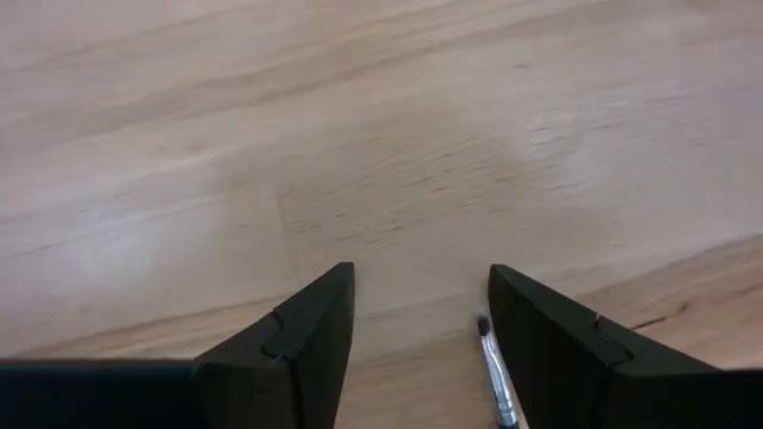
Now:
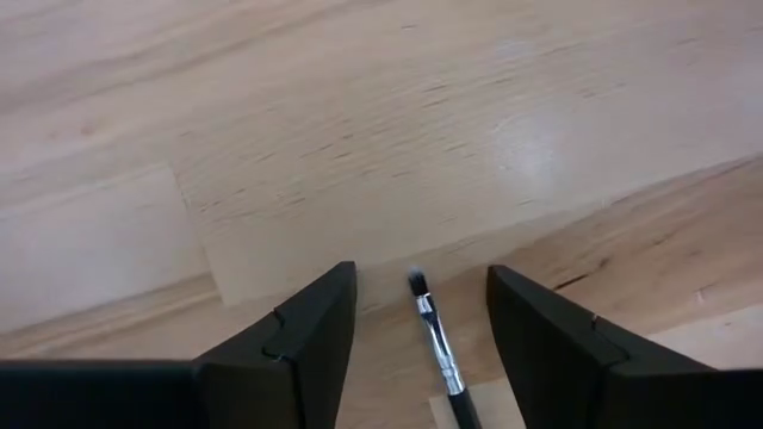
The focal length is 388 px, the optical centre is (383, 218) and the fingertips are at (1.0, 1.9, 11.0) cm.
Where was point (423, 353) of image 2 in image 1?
[487, 390]
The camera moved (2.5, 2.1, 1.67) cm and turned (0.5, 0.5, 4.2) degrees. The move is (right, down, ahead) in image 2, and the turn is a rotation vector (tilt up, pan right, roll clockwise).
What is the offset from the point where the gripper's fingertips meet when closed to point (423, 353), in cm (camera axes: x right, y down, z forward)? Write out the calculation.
In image 1: (487, 390)
Lens distortion: small
With the camera's turn undone = (487, 390) rotated by (-0.5, -0.5, -4.2) degrees = (496, 386)
Shift in x = 496 - 423 = 73 px
Pixels from centre = 496 - 383 = 113 px
Depth = (focal length * move right - pixels from centre * move ahead) / shift = (388 * 2.5 - 113 * 1.67) / 73 = (970 - 188.71) / 73 = 781.29 / 73 = 10.7 cm
Right of the camera = (x - centre x) * depth / focal length = (423 - 383) * 10.7 / 388 = 1.1 cm
Down from the camera = (y - centre y) * depth / focal length = (353 - 218) * 10.7 / 388 = 3.7 cm
Offset = (right, down, depth) - fingertips = (1.1, 3.7, 10.7) - (1.0, 1.9, 11.0) = (0.1, 1.8, -0.3) cm
Between the fingers? maybe
